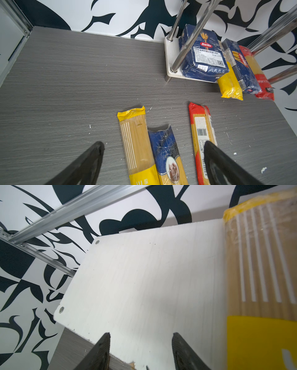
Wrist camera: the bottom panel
For a straight-on approach to the striped yellow bag at pixel 257,265, shift the end effector 9.6 centimetres to the right and 5.9 centimetres up.
The approach-axis offset between the TCP and the striped yellow bag at pixel 257,265 is 1.8 centimetres.
